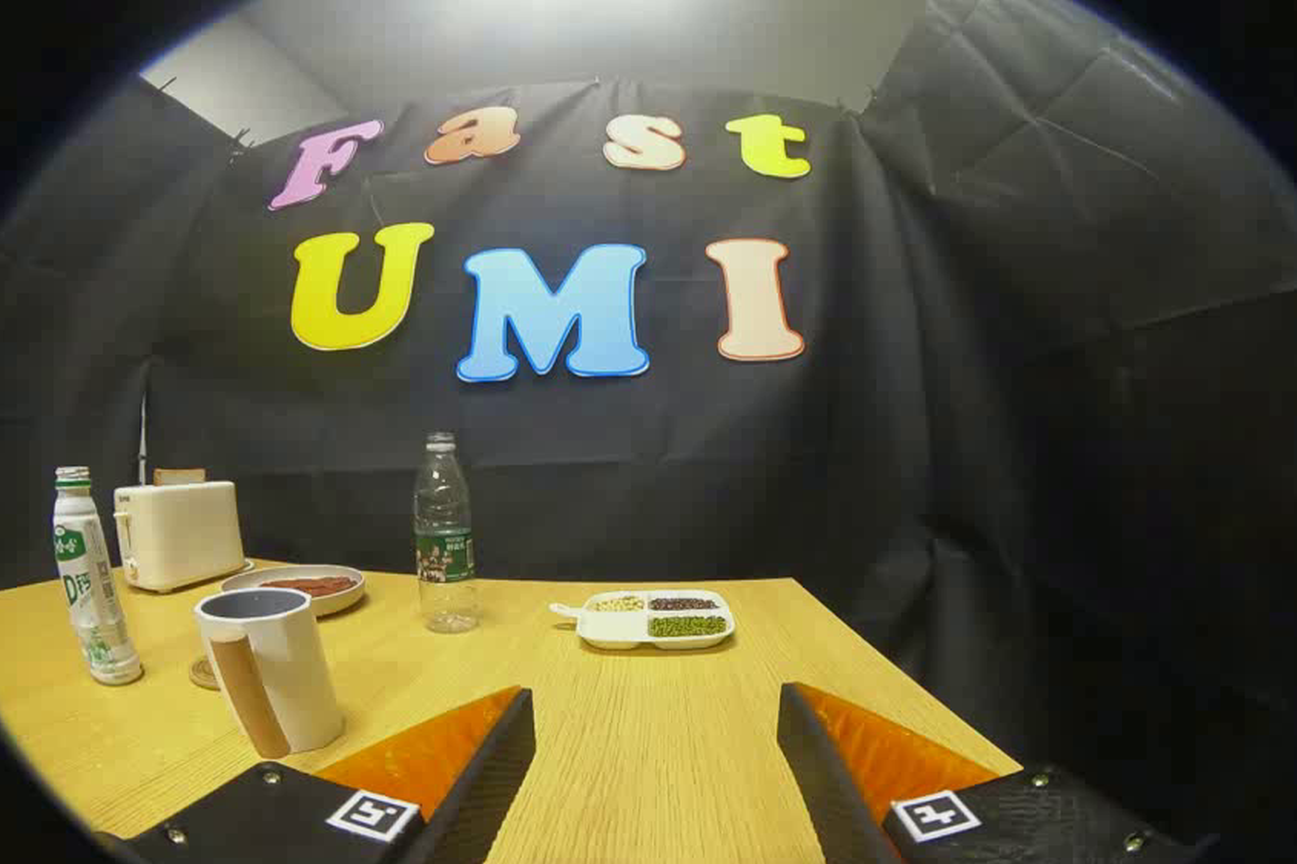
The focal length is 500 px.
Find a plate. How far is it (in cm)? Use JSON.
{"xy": [310, 571], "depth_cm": 59.7}
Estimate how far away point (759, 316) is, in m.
0.868
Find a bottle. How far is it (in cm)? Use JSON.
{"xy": [447, 559], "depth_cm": 48.1}
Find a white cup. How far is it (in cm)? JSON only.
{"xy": [257, 620], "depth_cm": 19.8}
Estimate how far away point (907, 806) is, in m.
0.070
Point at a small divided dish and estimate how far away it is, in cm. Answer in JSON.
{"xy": [611, 628], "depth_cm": 47.5}
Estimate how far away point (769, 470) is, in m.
0.880
